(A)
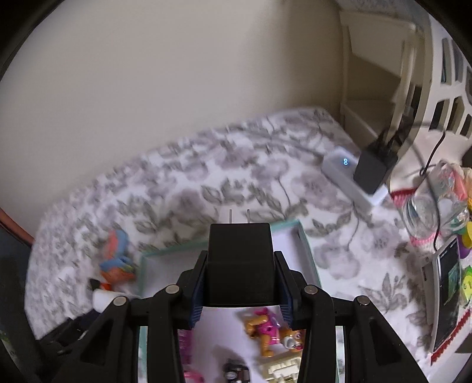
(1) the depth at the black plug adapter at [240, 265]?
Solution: It's roughly 3.8 inches from the lens.
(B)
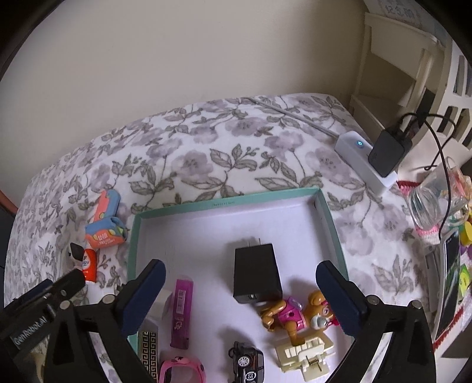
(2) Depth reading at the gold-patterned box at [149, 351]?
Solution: Roughly 5.1 inches from the viewpoint.
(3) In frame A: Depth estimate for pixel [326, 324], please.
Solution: It's 2.1 inches away.
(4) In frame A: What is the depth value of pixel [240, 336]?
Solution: I'd estimate 7.0 inches.
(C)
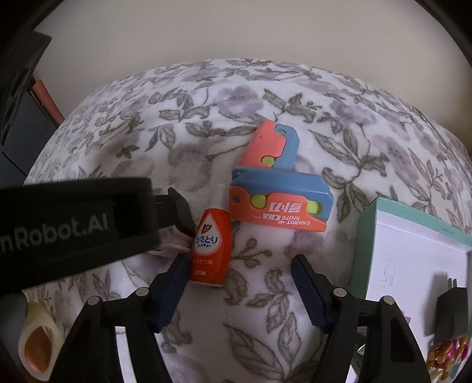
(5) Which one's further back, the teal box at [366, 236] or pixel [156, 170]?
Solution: Pixel [156, 170] is more distant.
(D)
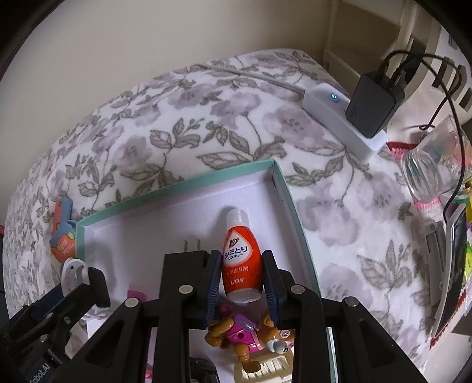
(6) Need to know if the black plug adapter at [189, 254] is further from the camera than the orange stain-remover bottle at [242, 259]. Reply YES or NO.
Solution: YES.
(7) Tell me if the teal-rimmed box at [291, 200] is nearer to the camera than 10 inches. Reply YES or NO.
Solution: YES.
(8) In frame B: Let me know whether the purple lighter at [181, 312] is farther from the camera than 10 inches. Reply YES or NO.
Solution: NO.
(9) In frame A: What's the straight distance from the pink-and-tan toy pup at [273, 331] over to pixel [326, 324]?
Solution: About 5.2 inches.
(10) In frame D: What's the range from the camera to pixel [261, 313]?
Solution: Pixel [261, 313] sits about 5.2 inches away.
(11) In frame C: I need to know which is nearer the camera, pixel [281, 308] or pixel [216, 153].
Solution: Pixel [281, 308].
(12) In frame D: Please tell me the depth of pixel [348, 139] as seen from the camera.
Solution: I'd estimate 6.8 inches.
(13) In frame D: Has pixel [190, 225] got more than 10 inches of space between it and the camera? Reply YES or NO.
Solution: NO.
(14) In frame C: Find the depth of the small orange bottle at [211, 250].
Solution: Maybe 4.5 inches.
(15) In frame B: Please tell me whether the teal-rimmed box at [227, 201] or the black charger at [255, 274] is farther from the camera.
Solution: The teal-rimmed box, it's more distant.
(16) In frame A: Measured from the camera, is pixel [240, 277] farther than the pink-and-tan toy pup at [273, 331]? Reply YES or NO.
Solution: NO.
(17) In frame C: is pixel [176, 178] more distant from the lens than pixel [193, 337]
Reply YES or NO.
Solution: YES.
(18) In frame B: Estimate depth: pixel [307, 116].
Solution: I'd estimate 12.5 inches.
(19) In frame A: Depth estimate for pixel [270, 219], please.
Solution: Its depth is about 10.2 inches.
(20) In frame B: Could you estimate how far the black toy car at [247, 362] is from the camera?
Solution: Estimated at 4.5 inches.
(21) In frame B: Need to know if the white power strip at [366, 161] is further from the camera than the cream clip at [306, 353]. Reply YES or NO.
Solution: YES.
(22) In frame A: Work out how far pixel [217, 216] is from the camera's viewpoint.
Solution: Its depth is about 11.0 inches.
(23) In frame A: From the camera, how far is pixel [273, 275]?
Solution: I'd say 3.7 inches.
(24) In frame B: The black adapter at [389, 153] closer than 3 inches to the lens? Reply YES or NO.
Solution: NO.
